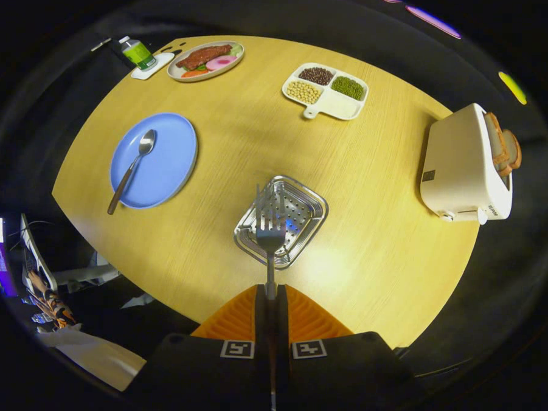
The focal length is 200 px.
**Quick one: depth of the blue plate seen at <171, 148>, in m?**
The range from the camera to the blue plate seen at <171, 148> is 0.327 meters.

**What distance separates the worktop seen at <366, 185> from the camera, in m?**
The range from the camera to the worktop seen at <366, 185> is 0.307 meters.

**Is the separation between the point at <185, 211> and the camera under 0.4 meters? Answer yes or no.**
Yes

**So how far away from us is the point at <161, 162> in this picture, in m?**
Looking through the camera, the point at <161, 162> is about 0.325 meters away.

**How far off is the blue plate seen at <171, 148> from the worktop seen at <366, 185>, in m?**
The estimated distance from the blue plate seen at <171, 148> to the worktop seen at <366, 185> is 0.356 meters.

